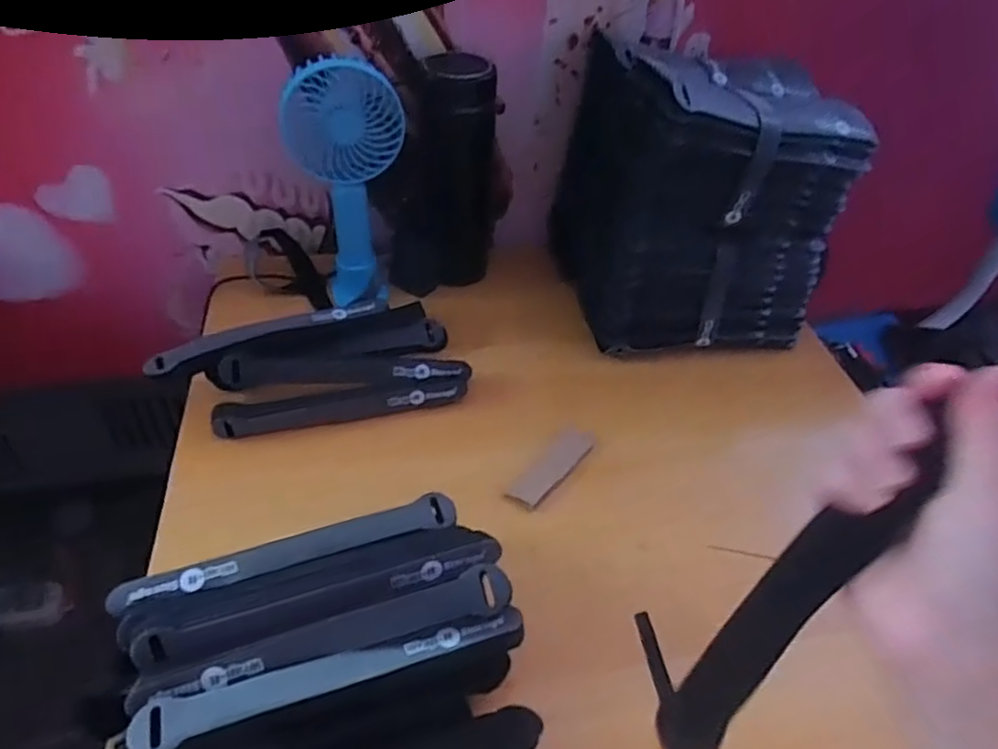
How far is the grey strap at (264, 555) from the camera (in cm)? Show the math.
Edges: (105, 601), (455, 504)
Actual size ~ 21.5 cm
Size in pixels = sqrt((455 - 105)**2 + (601 - 504)**2) = 363 px
Focal length ~ 660 px
Depth = focal length * actual size / size in pixels = 660 * 21.5 / 363 = 39.1 cm
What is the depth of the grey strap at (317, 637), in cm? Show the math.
Edges: (130, 690), (511, 586)
Actual size ~ 21.1 cm
Size in pixels = sqrt((511 - 130)**2 + (690 - 586)**2) = 395 px
Depth = focal length * actual size / size in pixels = 660 * 21.1 / 395 = 35.3 cm
